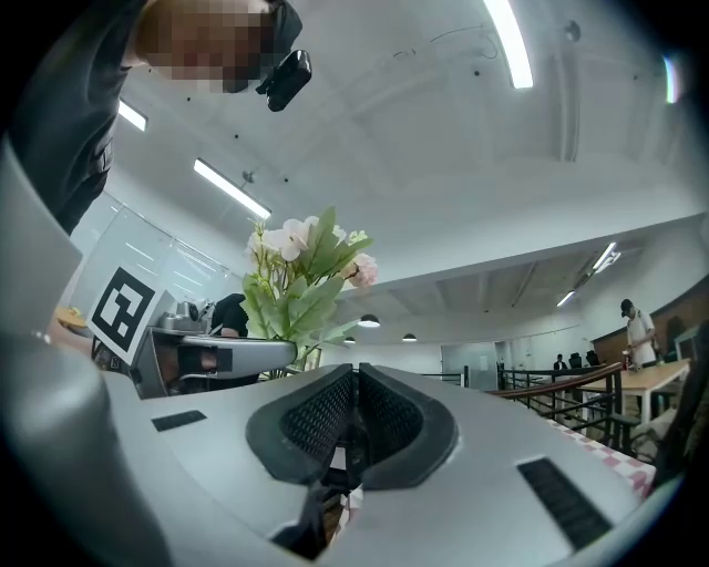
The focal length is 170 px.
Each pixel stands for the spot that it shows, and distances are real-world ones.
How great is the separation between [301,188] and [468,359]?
347.75 inches

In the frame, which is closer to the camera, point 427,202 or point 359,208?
point 427,202

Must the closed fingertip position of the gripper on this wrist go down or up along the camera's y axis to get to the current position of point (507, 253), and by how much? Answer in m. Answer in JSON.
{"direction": "up", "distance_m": 0.371}

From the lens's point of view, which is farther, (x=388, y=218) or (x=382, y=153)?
(x=388, y=218)

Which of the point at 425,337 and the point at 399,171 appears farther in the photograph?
the point at 425,337

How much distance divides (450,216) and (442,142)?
48.03 inches

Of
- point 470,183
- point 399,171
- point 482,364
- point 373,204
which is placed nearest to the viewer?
point 470,183

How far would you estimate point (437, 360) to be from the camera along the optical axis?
659.7 cm

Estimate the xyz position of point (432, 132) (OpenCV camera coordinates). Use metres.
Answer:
(1.132, -2.225, 1.885)

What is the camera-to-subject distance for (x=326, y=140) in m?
2.201

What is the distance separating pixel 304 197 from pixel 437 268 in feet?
9.610

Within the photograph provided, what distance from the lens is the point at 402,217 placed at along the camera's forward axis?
2.730 meters

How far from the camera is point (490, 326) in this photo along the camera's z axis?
575.4 centimetres

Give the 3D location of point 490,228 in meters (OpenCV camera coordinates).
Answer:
(1.697, -0.668, 1.754)

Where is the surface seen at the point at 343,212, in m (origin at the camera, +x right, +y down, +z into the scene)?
(-0.279, -1.504, 3.491)

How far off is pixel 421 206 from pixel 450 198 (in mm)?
488

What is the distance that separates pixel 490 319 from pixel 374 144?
742.6cm

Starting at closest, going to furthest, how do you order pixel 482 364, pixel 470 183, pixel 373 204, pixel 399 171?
pixel 470 183 < pixel 399 171 < pixel 373 204 < pixel 482 364

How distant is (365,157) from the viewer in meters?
2.435

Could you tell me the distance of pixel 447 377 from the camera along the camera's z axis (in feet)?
20.841

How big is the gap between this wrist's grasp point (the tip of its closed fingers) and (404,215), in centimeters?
298.2

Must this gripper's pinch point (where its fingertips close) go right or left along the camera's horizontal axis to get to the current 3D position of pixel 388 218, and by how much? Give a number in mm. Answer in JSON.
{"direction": "right", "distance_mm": 577}

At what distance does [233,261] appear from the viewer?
3322 mm

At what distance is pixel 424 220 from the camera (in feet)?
7.961

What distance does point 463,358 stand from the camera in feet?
21.334

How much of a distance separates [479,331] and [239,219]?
9.006 meters

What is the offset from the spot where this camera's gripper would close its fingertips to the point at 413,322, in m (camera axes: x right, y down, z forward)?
(2.696, 1.922, 7.459)
